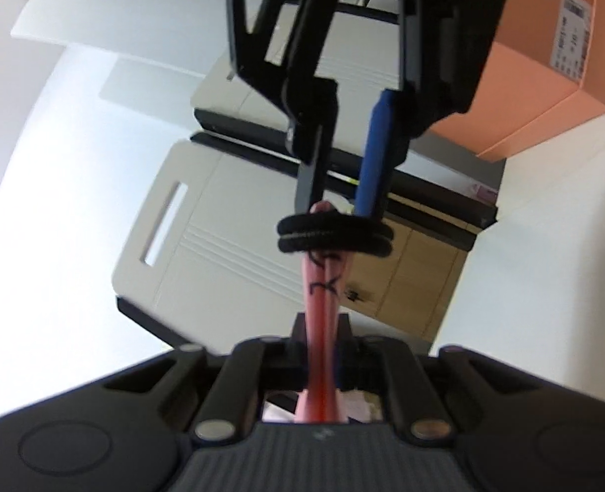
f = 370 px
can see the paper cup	no
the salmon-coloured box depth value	21 cm
